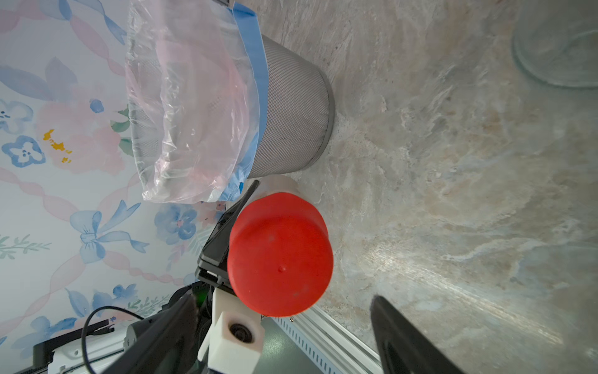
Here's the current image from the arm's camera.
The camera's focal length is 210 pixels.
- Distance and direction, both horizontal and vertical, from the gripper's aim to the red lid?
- I'd say 3mm left and 1mm up.
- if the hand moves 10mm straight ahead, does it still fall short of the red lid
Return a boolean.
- true
